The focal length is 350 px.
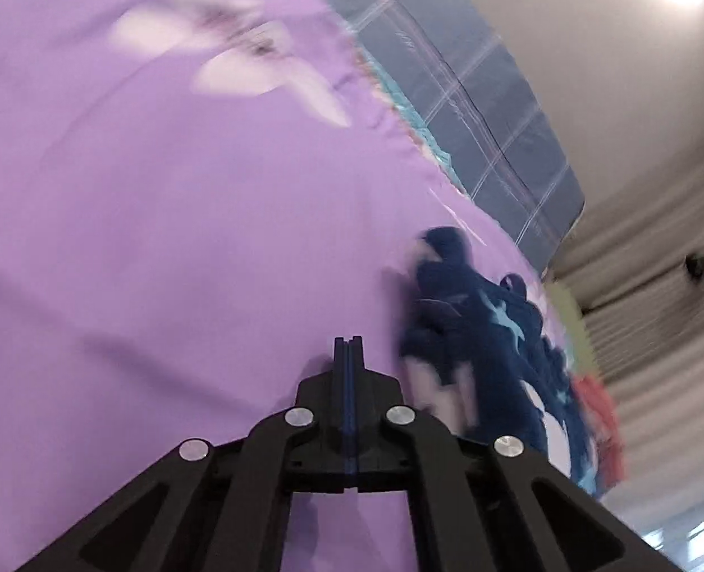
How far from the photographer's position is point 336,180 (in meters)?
0.197

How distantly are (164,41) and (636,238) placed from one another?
1911 millimetres

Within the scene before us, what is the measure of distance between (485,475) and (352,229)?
144 mm

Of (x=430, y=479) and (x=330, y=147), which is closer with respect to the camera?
(x=430, y=479)

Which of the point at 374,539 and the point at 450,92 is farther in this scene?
the point at 450,92

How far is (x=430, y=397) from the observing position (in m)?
0.144

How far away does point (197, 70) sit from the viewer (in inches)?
6.26

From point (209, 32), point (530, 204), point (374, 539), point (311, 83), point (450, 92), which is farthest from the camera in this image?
point (530, 204)

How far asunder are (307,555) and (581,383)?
0.914m

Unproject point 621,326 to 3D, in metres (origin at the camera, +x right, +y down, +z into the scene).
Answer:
(1.196, 0.207, 1.197)

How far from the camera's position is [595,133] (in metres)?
1.182

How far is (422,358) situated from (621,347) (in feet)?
5.053

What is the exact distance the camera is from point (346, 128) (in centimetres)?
25.8

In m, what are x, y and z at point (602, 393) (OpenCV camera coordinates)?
(0.618, 0.280, 0.666)

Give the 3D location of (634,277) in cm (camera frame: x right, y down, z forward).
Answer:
(134.8, -1.3, 125.0)

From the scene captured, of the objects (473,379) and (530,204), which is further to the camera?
(530,204)

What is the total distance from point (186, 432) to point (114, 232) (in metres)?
0.062

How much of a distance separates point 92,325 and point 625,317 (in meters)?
1.720

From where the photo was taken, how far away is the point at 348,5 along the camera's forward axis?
2.008 feet

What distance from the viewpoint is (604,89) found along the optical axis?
101.7cm

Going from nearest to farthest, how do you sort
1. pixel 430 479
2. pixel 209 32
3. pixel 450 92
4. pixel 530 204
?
1. pixel 430 479
2. pixel 209 32
3. pixel 450 92
4. pixel 530 204

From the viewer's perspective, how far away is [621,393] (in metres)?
1.093

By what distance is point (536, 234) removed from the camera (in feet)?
4.059
